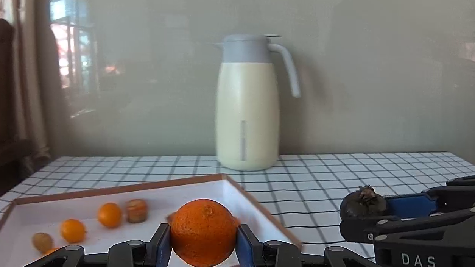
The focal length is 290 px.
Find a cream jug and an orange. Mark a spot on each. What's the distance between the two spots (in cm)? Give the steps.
Cream jug: pixel (248, 107), depth ≈ 53.9 cm
Orange: pixel (203, 232), depth ≈ 13.6 cm
Gap across the image ≈ 16.5 cm
Depth gap = 53.9 − 13.6 = 40.3 cm
Straight-line distance = √(gap across the image² + depth gap²) = √(16.5² + 40.3²) = 43.5 cm
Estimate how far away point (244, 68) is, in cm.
52.5
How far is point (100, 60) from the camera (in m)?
0.672
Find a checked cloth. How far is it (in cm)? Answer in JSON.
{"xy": [336, 181], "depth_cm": 51.1}
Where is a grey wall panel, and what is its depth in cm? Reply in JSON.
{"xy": [355, 52], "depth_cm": 61.5}
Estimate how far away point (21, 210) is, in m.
0.361
